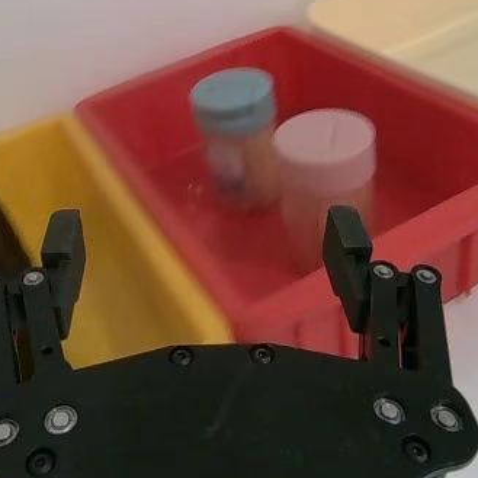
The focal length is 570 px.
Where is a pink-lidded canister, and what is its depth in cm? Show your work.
Position in the image: (339, 154)
Edge pixels: (282, 194), (372, 183)
Span in pixels = sqrt((372 - 282)**2 + (194 - 183)**2) = 91 px
Physical span ~ 5.0 cm
Depth = focal length * physical span / span in pixels = 570 * 5.0 / 91 = 31.3 cm
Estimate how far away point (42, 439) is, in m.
0.103
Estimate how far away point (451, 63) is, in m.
0.519
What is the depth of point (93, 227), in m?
0.396
